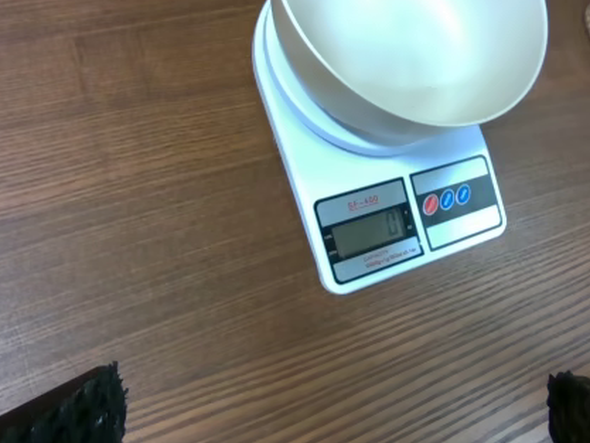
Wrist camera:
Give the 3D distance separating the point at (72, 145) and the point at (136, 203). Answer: 49 millimeters.
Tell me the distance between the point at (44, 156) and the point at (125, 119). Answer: 49 millimeters.
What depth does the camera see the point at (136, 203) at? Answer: 288 millimeters.
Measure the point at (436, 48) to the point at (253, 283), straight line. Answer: 202 millimeters.
